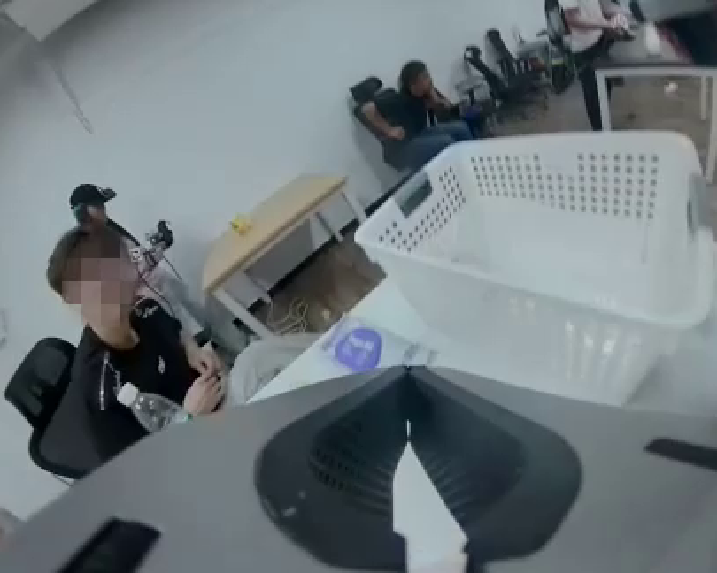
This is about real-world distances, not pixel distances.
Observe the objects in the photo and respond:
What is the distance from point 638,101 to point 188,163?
4436 millimetres

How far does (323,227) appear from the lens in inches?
98.44

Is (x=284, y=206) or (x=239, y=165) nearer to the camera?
(x=284, y=206)

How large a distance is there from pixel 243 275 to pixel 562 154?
7.797 feet

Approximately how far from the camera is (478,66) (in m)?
2.289

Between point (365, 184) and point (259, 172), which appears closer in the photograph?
point (259, 172)

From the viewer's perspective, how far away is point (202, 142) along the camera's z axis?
1.801 m

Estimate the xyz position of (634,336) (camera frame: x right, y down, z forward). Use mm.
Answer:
(167, 40, 117)

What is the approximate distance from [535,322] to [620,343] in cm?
6.7

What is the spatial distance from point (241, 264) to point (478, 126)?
2491 mm

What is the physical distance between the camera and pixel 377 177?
2572 millimetres

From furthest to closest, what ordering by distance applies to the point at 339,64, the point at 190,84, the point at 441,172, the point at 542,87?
the point at 542,87 > the point at 339,64 > the point at 190,84 > the point at 441,172

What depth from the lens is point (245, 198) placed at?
212.2cm

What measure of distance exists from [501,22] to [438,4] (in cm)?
139.7

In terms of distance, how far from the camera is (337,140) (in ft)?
7.405

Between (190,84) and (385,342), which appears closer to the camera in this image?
(385,342)

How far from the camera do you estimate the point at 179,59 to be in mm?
1446

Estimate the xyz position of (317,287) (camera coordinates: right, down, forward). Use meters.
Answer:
(-0.335, 0.011, 2.236)

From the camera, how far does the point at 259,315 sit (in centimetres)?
238.3

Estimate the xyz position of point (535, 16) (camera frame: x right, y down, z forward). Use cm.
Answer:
(302.9, -475.6, 262.0)

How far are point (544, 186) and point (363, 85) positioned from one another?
92.43 inches

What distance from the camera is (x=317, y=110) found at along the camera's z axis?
207.5cm

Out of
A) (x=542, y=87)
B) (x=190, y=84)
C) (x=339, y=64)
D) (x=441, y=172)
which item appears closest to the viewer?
(x=441, y=172)
